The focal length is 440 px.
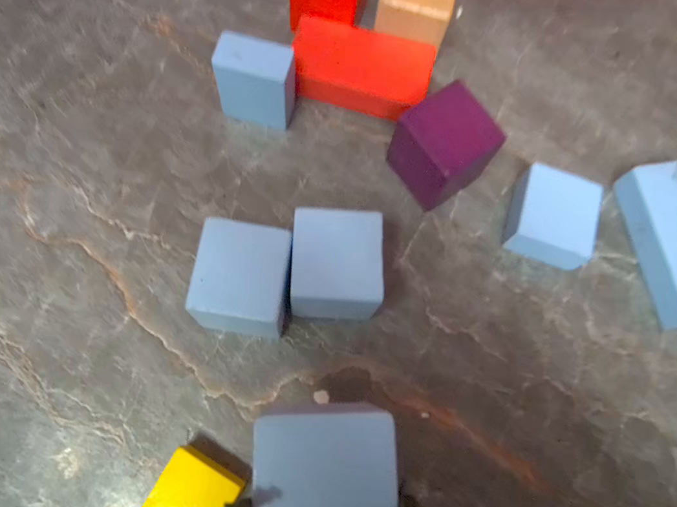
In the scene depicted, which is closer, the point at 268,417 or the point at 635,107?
the point at 268,417

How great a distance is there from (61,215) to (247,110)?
85 mm

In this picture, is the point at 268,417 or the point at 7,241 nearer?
the point at 268,417

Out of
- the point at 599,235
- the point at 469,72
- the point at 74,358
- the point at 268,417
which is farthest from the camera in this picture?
the point at 469,72

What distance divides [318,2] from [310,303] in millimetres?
122

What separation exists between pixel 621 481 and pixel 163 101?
0.228 m

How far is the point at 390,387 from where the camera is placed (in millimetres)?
160

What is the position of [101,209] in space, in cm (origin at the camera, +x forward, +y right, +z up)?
(17.3, -9.6, 1.6)

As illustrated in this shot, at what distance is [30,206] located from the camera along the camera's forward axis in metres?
0.170

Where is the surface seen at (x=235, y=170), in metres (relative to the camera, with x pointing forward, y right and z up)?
(0.184, -0.044, 0.032)

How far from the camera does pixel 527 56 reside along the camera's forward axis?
216mm

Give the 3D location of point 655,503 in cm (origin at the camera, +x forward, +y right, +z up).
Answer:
(15.5, 11.2, -8.3)

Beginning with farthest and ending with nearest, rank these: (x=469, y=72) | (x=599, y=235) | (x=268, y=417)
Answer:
(x=469, y=72) → (x=599, y=235) → (x=268, y=417)

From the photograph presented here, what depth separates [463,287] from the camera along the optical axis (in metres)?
0.176

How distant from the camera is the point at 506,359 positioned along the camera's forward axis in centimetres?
16.7

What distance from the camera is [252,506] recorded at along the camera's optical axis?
87 millimetres

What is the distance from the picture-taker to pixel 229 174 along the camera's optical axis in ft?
0.599

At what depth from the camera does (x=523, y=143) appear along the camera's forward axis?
20.0 cm

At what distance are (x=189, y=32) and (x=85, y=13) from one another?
0.162 ft

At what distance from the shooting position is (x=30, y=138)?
180 millimetres

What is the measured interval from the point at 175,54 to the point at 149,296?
0.349ft

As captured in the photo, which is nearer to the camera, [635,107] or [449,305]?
[449,305]

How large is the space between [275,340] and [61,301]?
0.082 metres
